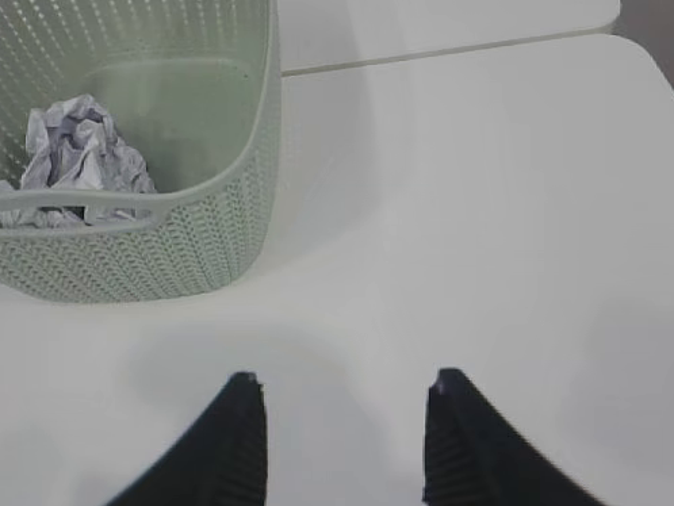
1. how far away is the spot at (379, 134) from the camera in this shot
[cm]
about 38.2 cm
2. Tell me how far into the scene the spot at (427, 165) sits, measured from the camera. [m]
about 0.366 m
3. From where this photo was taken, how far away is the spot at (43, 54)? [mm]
about 390 mm
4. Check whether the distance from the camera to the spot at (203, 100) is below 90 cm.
yes
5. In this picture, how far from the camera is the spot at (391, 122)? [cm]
about 38.6 cm
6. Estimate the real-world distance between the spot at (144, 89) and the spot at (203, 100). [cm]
about 3.9 cm
